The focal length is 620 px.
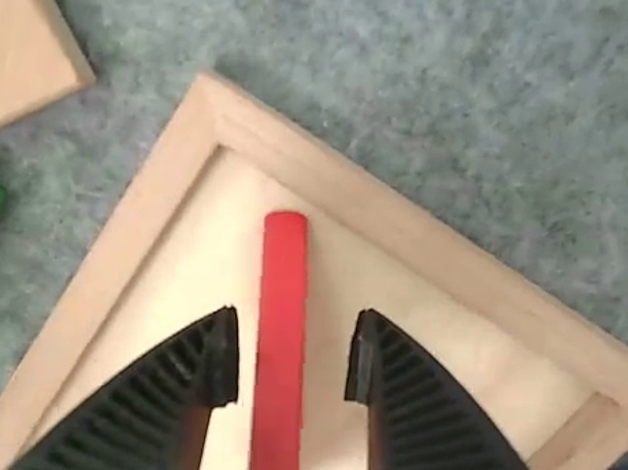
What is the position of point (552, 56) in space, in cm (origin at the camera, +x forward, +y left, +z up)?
(12.5, -4.7, 3.6)

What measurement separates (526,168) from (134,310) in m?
0.091

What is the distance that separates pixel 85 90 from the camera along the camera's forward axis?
0.124 m

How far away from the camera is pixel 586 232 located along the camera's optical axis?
0.450 ft

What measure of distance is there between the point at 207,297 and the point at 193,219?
0.019 m

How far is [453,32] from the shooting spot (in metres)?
0.123

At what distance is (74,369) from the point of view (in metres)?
0.141

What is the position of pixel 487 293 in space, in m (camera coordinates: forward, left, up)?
(0.133, -0.037, -0.012)

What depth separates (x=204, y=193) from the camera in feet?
0.432

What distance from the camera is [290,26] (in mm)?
122

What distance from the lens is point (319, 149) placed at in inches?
4.83

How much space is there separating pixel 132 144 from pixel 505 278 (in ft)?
0.274

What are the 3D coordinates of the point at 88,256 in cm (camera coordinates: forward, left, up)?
(12.9, 4.8, -0.4)

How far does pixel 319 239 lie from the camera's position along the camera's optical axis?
0.446 feet

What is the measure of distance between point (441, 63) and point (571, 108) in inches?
1.13

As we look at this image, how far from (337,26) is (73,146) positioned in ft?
0.196

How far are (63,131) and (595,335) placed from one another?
0.121 metres

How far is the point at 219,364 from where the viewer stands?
0.117 m
